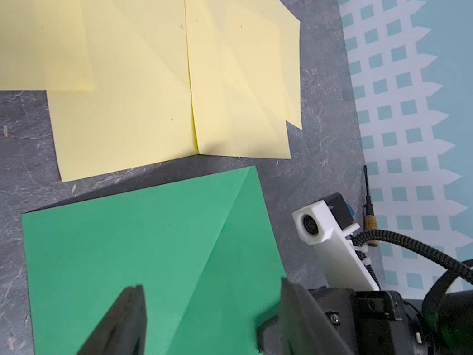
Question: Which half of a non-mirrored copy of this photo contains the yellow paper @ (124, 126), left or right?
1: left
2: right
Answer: 1

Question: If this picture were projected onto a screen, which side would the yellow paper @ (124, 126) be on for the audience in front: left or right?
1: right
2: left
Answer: 2

